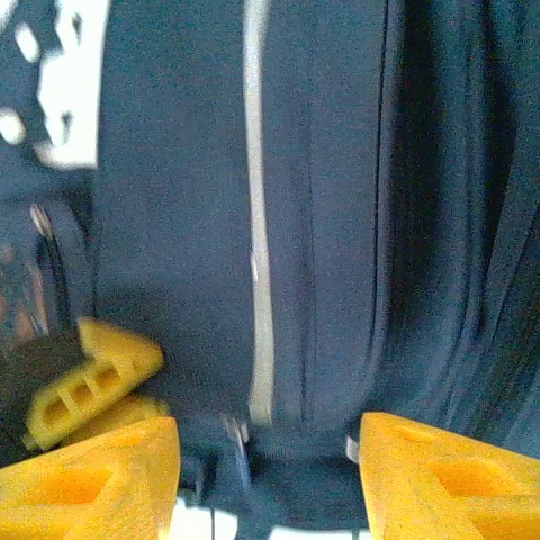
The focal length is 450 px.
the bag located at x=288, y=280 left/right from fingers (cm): right 0.9
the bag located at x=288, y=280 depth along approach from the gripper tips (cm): 7.3
